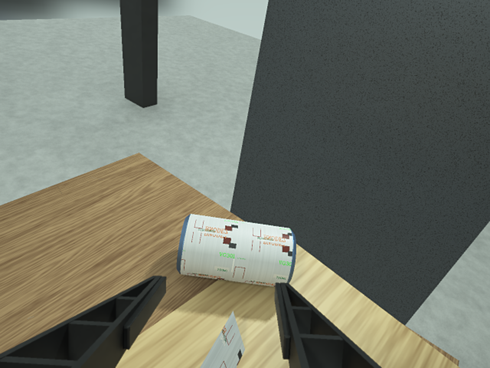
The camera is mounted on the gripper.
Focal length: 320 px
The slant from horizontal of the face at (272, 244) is 22 deg.
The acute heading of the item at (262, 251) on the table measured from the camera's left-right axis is 2 deg.
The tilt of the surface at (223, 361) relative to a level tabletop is 66 deg.
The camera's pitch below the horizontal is 35 deg.
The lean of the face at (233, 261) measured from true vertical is 28 deg.
